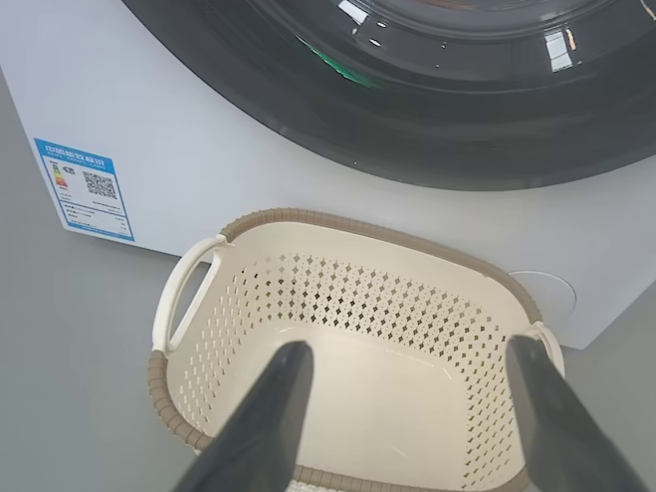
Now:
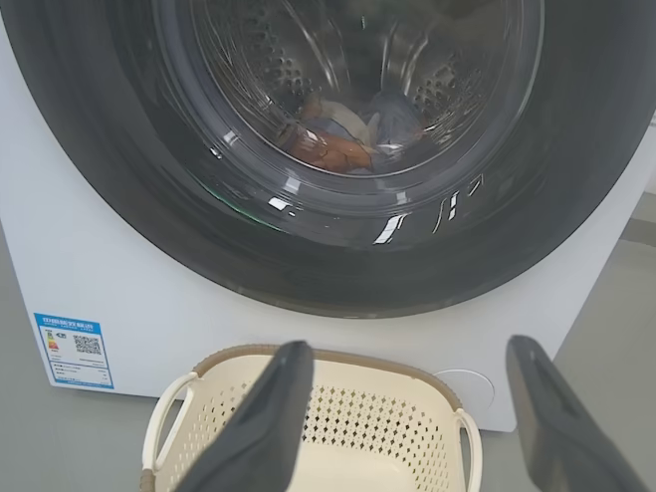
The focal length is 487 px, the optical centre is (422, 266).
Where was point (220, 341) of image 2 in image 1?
[258, 197]
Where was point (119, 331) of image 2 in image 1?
[139, 172]
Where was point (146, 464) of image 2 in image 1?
[157, 344]
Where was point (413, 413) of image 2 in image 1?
[477, 316]
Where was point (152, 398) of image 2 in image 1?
[174, 258]
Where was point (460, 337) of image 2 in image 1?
[552, 232]
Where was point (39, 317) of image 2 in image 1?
[41, 144]
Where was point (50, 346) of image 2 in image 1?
[57, 181]
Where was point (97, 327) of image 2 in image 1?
[109, 164]
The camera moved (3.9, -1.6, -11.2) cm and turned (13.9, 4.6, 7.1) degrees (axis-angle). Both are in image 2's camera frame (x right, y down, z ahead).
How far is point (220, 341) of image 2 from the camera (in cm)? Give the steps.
In image 1: (258, 197)
Lens distortion: small
With the camera's turn undone = (258, 197) rotated by (-13.9, -4.6, -7.1) degrees = (213, 339)
Shift in x = 213 - 220 = -7 px, too small to triangulate
Depth ≈ 52.1 cm
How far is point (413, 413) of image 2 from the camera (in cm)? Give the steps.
In image 1: (477, 316)
Lens distortion: small
With the camera's turn undone = (477, 316) rotated by (-13.9, -4.6, -7.1) degrees = (453, 435)
Shift in x = 453 - 413 = 40 px
Pixels from centre = 453 - 422 = 31 px
Depth = (focal length · move right - pixels from centre · move ahead) / shift = (487 · 3.9 - 31 · (-11.2)) / 40 = (1899.3 - (-347.2)) / 40 = 2246.5 / 40 = 56.2 cm
